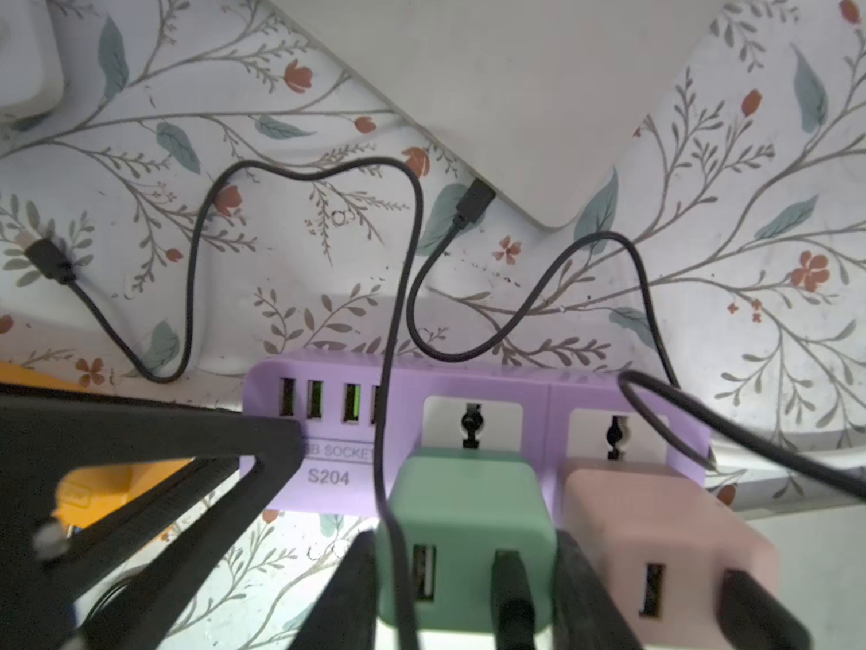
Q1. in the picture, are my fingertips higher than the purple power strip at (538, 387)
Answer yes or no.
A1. No

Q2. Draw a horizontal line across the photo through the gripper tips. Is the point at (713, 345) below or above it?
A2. Above

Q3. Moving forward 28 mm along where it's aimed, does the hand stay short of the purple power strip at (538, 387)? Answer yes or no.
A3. Yes

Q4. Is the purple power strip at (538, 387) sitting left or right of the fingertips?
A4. Right

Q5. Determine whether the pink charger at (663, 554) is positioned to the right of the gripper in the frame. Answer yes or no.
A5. Yes

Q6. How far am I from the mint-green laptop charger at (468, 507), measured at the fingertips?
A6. 14 mm

